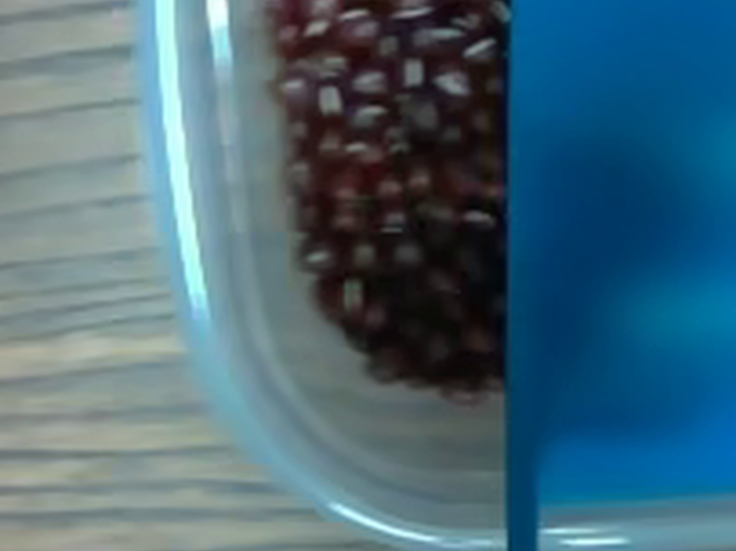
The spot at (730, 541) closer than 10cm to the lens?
no

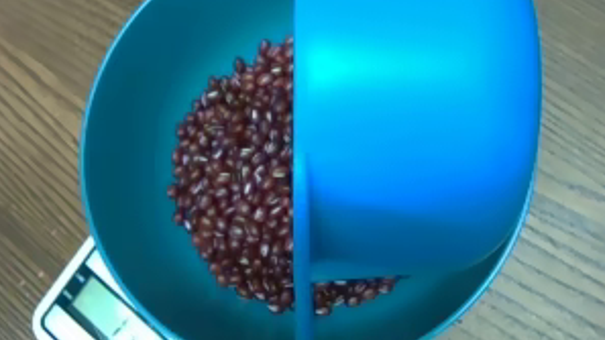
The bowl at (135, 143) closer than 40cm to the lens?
yes

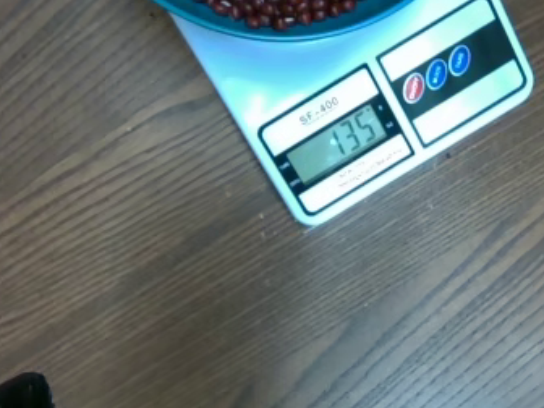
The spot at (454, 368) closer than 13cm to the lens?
no

